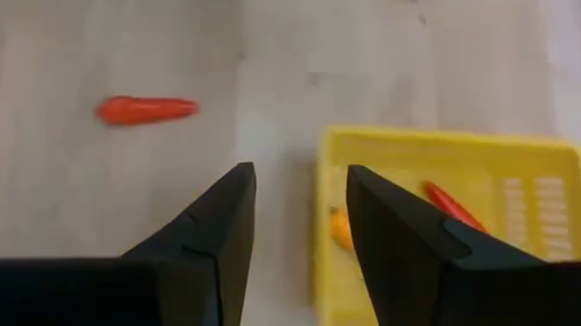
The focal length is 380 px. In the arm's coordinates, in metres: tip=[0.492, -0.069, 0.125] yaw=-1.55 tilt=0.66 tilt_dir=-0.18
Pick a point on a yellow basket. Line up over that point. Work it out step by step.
Yellow basket: at (548, 167)
Spot straight below the gripper: (252, 204)
Error right in the image ≈ 0.166 m
Error up in the image ≈ 0.020 m
Image right, in the arm's axes = (cos(yaw), sin(yaw)) = (cos(-1.55), sin(-1.55)) = (0.021, -1.000)
Image up, in the arm's axes = (-sin(yaw), cos(yaw)) = (1.000, 0.021)
Move = error right × image right + error up × image up = 0.166 × (0.021, -1.000) + 0.020 × (1.000, 0.021) = (0.023, -0.166) m
Goal = tip + move = (0.492, -0.069) + (0.023, -0.166) = (0.515, -0.235) m
Length of the move = √(0.023² + (-0.166)²) = 0.168 m
Already lined up (within 0.02 m)? 0.168 ≥ 0.02, so no
